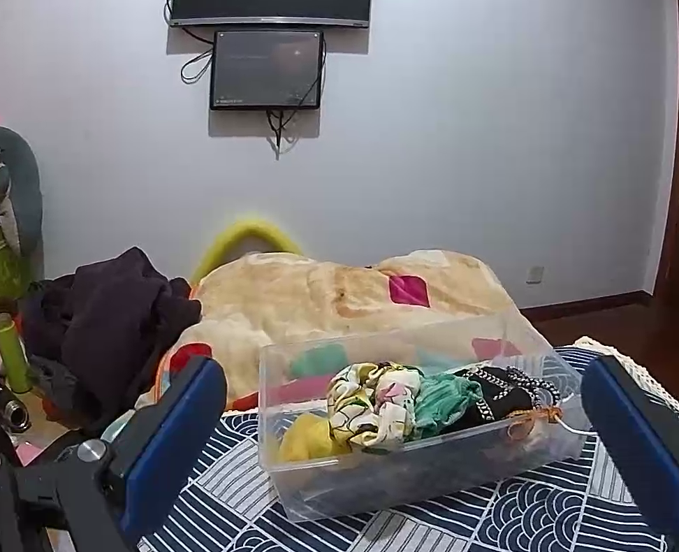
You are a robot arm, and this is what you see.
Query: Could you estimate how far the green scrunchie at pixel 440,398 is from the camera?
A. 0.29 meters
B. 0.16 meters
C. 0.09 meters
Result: A
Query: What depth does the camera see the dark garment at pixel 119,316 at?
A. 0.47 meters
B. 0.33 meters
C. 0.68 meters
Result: C
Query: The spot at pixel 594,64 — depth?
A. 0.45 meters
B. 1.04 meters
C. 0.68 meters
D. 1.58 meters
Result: D
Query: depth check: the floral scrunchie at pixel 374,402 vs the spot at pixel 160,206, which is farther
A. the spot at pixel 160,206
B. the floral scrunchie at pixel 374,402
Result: A
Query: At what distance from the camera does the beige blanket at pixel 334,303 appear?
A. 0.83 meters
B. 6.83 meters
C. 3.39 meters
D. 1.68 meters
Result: A
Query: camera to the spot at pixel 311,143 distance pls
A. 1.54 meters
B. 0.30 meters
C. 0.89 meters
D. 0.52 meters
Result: A
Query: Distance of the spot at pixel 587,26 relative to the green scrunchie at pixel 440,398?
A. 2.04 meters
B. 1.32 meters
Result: A
